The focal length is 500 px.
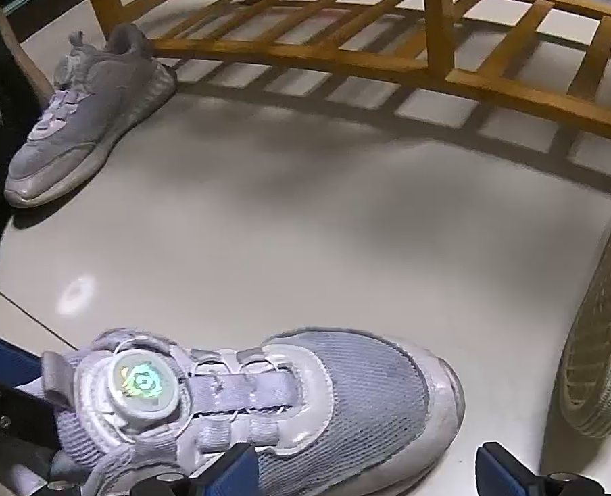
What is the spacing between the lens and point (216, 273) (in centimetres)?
31.4

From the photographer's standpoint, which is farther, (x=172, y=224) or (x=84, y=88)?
(x=84, y=88)

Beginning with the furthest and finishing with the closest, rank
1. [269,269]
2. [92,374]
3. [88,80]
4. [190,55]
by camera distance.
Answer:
[190,55] > [88,80] > [269,269] > [92,374]

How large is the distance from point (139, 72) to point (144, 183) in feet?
0.422

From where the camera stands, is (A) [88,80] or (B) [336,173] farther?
(A) [88,80]

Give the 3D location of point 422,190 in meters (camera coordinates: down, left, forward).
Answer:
(-0.039, -0.076, 0.327)

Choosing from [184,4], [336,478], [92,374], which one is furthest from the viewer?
[184,4]

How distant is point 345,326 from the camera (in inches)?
10.56

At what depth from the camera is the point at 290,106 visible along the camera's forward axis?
16.99 inches

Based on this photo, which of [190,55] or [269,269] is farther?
[190,55]

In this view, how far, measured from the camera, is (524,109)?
0.998ft

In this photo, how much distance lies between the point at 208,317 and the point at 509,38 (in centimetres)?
32.0

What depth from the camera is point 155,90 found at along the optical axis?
0.474 m

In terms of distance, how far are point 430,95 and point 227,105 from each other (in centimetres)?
18.3

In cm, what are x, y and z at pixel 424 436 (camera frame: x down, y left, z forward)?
(7.3, -4.6, 18.5)

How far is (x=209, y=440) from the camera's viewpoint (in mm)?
161

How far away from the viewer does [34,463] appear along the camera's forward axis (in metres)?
0.161

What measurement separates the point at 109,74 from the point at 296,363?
0.351 metres

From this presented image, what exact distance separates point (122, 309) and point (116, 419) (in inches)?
6.87

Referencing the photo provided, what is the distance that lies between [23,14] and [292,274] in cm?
101.3

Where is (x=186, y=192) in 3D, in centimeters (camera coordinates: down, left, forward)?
(-4.4, 9.0, 37.9)

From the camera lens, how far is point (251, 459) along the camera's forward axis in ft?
0.406

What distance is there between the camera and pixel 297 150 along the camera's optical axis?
384 millimetres
